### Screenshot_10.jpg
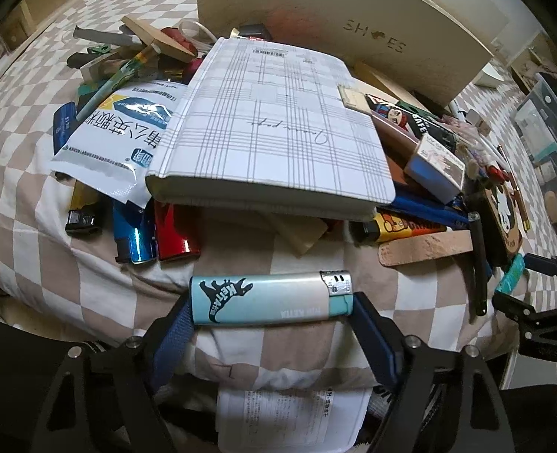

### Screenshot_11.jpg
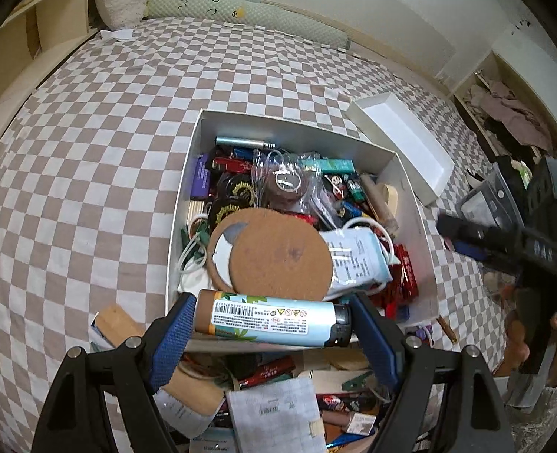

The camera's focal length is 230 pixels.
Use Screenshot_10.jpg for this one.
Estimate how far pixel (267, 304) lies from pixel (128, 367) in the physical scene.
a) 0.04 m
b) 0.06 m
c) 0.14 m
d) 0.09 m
b
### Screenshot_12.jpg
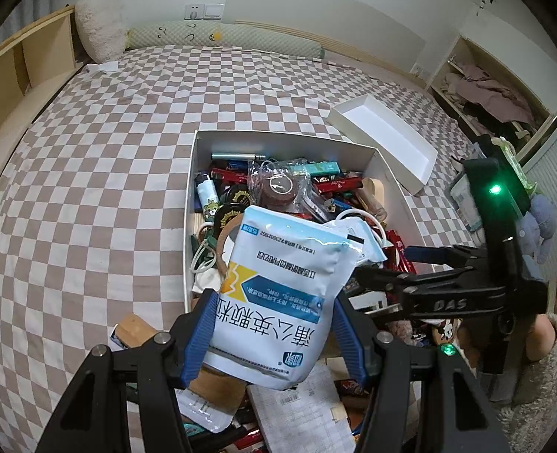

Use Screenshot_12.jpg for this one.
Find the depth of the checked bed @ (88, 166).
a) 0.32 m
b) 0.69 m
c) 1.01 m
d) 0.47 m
a
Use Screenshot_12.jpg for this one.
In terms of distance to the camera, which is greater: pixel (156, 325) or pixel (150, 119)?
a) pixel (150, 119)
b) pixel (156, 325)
a
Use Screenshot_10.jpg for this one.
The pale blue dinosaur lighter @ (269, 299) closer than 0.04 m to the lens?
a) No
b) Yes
a
